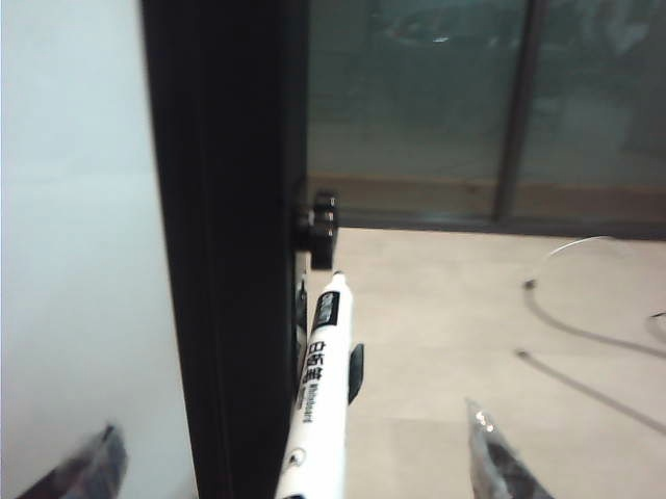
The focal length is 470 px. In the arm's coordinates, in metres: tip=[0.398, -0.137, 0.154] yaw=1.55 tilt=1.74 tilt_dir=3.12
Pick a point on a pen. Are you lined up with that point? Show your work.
Pen: at (317, 406)
Spot straight below the gripper: (293, 493)
Offset right in the image ≈ 0.003 m
Offset up in the image ≈ 0.028 m
Image right, in the arm's axes = (cos(yaw), sin(yaw)) = (cos(1.55), sin(1.55)) = (0.021, 1.000)
Image up, in the arm's axes = (-sin(yaw), cos(yaw)) = (-1.000, 0.021)
Move = offset right × image right + offset up × image up = 0.003 × (0.021, 1.000) + 0.028 × (-1.000, 0.021) = (-0.028, 0.004) m
Target = tip + move = (0.398, -0.137) + (-0.028, 0.004) = (0.370, -0.133) m
Length of the move = √((-0.028)² + 0.004²) = 0.028 m
Lined up (within 0.02 m)? 0.028 ≥ 0.02, so no
